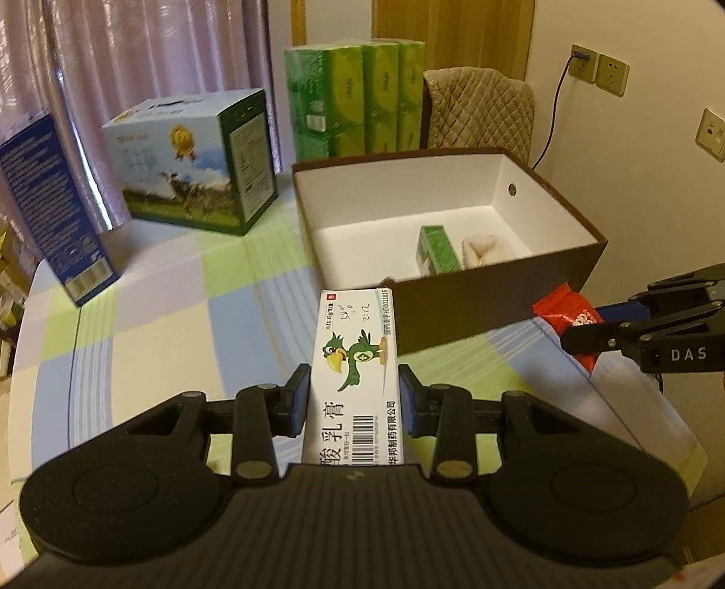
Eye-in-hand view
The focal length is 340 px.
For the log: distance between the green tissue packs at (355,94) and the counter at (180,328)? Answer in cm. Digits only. 41.0
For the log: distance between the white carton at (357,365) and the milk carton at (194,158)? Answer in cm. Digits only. 42.3
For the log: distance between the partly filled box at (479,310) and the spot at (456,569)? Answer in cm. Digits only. 33.0
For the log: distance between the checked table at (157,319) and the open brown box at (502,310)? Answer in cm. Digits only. 42.8
